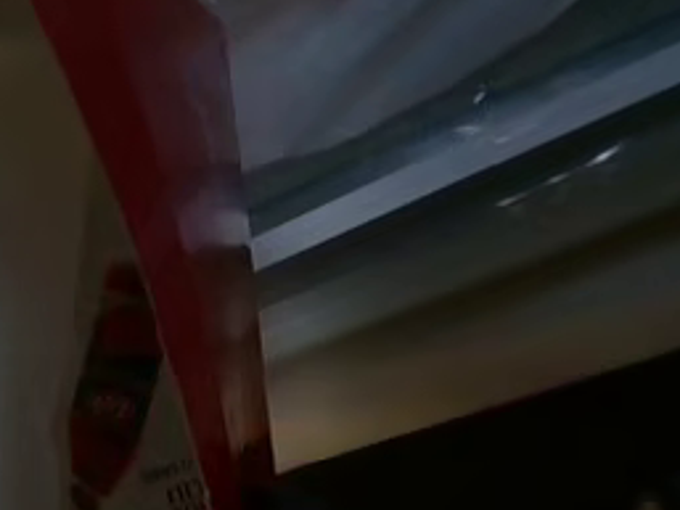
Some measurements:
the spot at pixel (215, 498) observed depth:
0.083 metres
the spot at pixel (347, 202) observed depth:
0.349 metres
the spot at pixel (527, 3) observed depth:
0.311 metres
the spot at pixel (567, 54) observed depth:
0.325 metres
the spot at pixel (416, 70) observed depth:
0.324 metres
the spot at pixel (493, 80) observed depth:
0.330 metres
